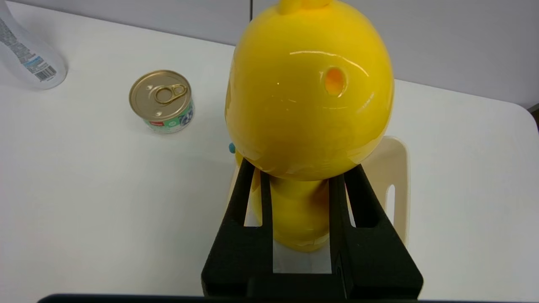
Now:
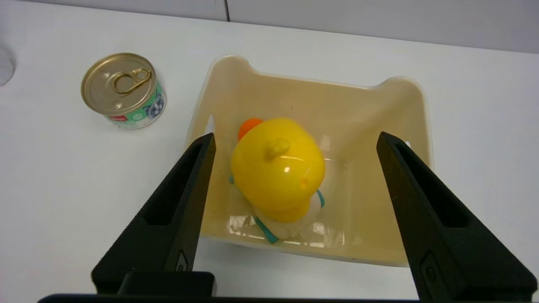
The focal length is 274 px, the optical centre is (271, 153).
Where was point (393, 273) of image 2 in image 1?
hidden
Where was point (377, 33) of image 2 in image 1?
hidden
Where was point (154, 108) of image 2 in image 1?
[186, 118]
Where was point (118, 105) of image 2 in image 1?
[159, 113]
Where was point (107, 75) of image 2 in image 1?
[150, 87]
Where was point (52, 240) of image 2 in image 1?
[92, 221]
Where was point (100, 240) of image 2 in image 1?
[133, 223]
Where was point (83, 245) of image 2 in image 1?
[119, 227]
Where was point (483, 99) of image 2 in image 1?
[457, 134]
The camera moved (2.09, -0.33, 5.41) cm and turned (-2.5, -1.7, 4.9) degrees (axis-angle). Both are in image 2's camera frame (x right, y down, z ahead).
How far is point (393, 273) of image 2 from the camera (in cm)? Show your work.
Same point in image 1: hidden, so can't triangulate
Depth ≈ 23.7 cm
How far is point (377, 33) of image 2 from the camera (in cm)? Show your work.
Same point in image 1: hidden, so can't triangulate
Depth ≈ 32.8 cm
